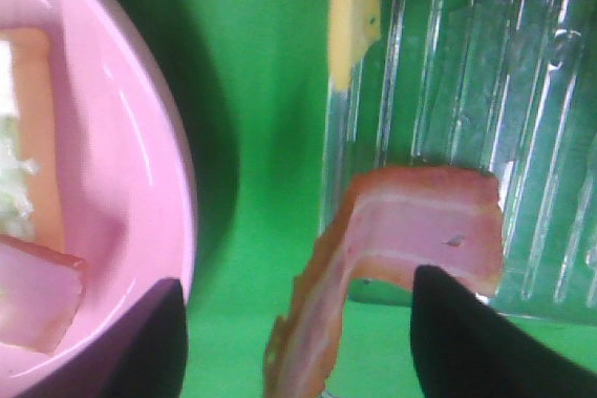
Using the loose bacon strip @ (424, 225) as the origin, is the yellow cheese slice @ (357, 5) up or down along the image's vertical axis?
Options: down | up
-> up
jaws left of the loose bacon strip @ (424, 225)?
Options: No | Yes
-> Yes
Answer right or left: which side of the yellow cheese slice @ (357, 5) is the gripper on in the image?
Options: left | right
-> left
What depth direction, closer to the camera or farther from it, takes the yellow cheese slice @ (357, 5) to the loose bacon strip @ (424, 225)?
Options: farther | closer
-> farther
